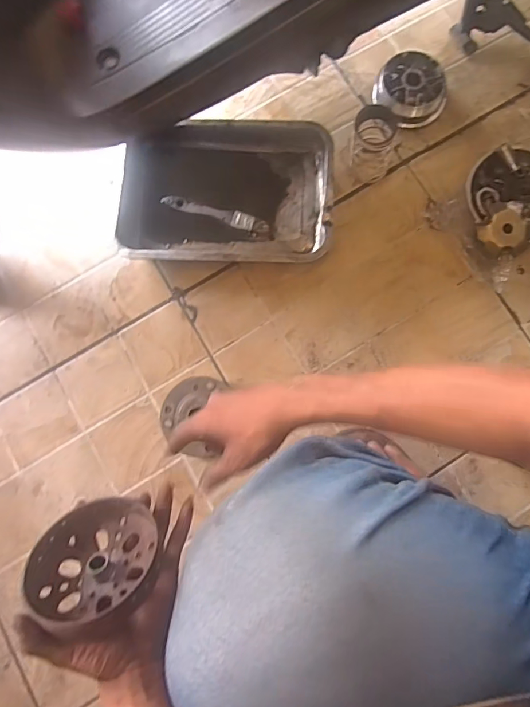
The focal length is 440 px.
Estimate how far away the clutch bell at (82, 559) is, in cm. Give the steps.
Endpoints: (87, 502), (86, 636)
True size ≈ 13.3 cm
Size in the image = sqrt((87 - 86)^2 + (636 - 502)^2) = 134 px
Distance from the camera = focal length * true size / size in the image = 440 * 13.3 / 134 = 43.7 cm
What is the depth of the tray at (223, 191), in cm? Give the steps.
Endpoints: (120, 188), (333, 194)
True size ≈ 31.2 cm
Size in the image = sqrt((333 - 120)^2 + (194 - 188)^2) = 213 px
Distance from the camera = focal length * true size / size in the image = 440 * 31.2 / 213 = 64.5 cm
